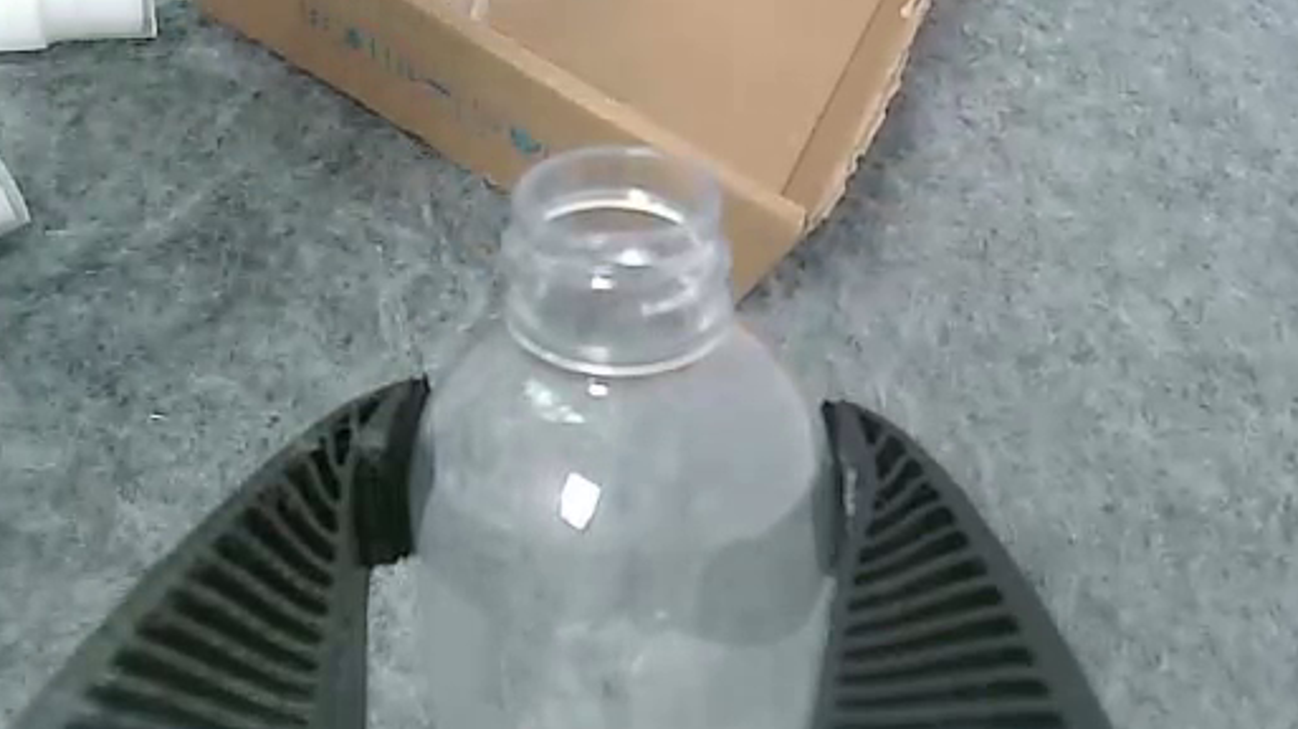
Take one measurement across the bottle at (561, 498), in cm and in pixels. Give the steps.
Real size ~ 4.4 cm
Endpoints: (413, 498), (836, 498)
Size in the image = 836 - 413 = 423 px
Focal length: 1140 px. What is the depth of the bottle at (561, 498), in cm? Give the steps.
Distance = focal length * real size / size in the image = 1140 * 4.4 / 423 = 11.9 cm
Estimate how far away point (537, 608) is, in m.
0.12
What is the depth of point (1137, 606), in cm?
26.6
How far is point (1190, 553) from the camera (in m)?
0.28
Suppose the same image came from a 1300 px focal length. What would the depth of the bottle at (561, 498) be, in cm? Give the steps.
Distance = focal length * real size / size in the image = 1300 * 4.4 / 423 = 13.5 cm
